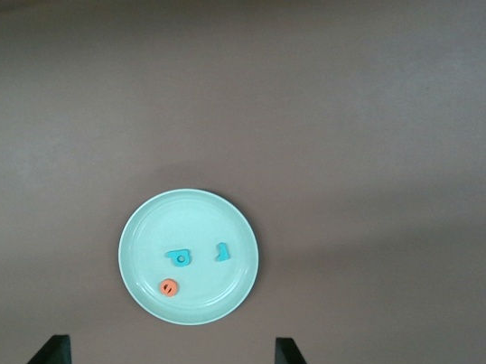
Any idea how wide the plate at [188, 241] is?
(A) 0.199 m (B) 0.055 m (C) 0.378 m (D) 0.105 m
(A)
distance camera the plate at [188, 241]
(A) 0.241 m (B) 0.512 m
(B)
